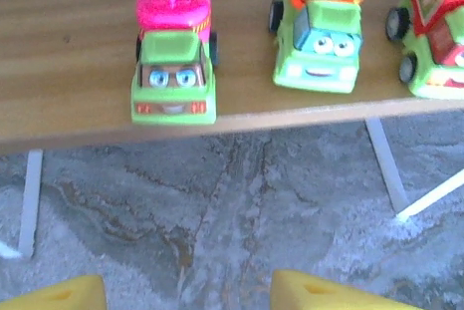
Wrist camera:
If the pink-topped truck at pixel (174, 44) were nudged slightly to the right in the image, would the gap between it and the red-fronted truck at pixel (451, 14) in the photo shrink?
yes
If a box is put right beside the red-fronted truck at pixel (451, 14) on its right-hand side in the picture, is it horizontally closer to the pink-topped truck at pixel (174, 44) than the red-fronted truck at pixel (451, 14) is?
no
